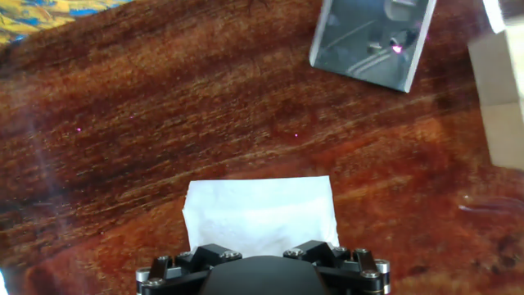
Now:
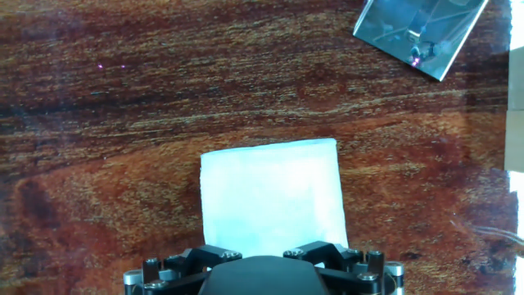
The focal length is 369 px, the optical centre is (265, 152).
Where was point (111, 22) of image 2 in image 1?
[82, 104]
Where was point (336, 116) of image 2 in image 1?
[314, 147]
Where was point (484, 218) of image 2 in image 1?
[484, 217]
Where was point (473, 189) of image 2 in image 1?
[466, 190]
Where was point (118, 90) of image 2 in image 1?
[101, 166]
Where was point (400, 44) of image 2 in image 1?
[359, 65]
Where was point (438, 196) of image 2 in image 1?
[431, 204]
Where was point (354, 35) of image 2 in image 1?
[313, 66]
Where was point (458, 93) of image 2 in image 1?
[428, 99]
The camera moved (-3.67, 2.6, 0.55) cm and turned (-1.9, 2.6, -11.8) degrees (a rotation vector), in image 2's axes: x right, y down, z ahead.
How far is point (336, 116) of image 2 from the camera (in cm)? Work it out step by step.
Match in image 1: (314, 147)
Lens distortion: small
Corrected for the turn = (314, 147) rotated by (1.9, -2.6, 11.8) degrees = (298, 143)
Disparity in x = 298 - 336 = -38 px
Pixels from centre = 298 - 265 = 33 px
Depth = (focal length * move right - pixels from centre * move ahead) / disparity = (369 * (-3.67) - 33 * 0.55) / (-38) = (-1354.23 - 18.15) / (-38) = -1372.38 / (-38) = 36.1 cm
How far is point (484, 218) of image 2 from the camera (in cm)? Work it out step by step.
Match in image 1: (484, 217)
Lens distortion: small
Corrected for the turn = (484, 217) rotated by (1.9, -2.6, 11.8) degrees = (445, 243)
Disparity in x = 445 - 484 = -39 px
Pixels from centre = 445 - 265 = 180 px
Depth = (focal length * move right - pixels from centre * move ahead) / disparity = (369 * (-3.67) - 180 * 0.55) / (-39) = (-1354.23 - 99) / (-39) = -1453.23 / (-39) = 37.3 cm
